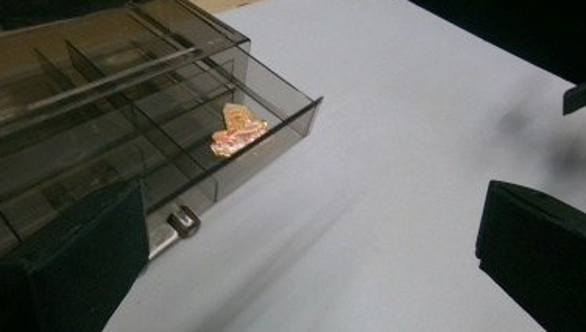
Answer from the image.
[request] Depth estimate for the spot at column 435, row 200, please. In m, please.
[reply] 0.298 m
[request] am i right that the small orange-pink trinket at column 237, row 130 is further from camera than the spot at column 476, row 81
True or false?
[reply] false
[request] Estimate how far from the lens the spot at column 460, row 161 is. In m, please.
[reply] 0.339 m
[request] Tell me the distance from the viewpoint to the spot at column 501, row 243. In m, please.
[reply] 0.080 m
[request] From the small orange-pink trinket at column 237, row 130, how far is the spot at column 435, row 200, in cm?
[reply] 19.6 cm
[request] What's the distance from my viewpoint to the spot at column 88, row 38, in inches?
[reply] 10.1 in
